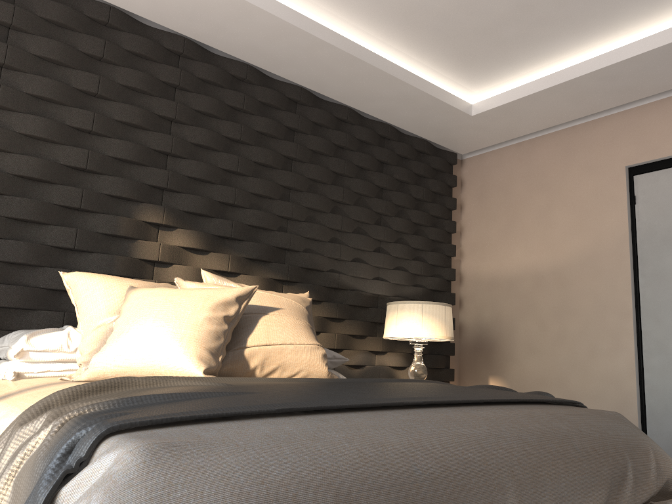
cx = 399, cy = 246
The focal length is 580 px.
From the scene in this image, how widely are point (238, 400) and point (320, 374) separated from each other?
1.07 m

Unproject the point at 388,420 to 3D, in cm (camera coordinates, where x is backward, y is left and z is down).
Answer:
(-134, 3, 41)

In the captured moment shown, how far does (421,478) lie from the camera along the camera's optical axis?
1182 millimetres

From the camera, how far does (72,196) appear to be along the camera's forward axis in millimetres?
2771

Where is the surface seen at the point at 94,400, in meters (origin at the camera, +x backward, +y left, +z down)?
(-1.29, 0.68, 0.35)

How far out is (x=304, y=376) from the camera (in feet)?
7.60

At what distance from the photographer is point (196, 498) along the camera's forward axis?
898 millimetres

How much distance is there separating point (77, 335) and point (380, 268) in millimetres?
2203

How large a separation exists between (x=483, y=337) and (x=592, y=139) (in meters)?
1.72

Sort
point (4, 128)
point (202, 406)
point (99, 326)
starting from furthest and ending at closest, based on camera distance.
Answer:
point (4, 128) → point (99, 326) → point (202, 406)

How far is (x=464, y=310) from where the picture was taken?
4.78 metres

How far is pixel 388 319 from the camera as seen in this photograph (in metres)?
3.70

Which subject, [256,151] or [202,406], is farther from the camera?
[256,151]

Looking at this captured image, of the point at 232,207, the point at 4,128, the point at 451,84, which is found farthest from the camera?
the point at 451,84

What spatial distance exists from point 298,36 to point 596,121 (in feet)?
7.25

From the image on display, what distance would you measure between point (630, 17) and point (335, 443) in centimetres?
307

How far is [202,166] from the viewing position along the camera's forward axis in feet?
10.7

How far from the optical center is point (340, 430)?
3.97 feet

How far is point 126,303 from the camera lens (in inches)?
84.1

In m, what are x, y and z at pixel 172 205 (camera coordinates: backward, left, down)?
(-3.14, 1.23, -0.22)

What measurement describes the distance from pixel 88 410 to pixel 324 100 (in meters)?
3.11

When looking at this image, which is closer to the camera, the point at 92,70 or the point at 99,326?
the point at 99,326

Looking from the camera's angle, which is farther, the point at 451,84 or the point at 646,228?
the point at 451,84
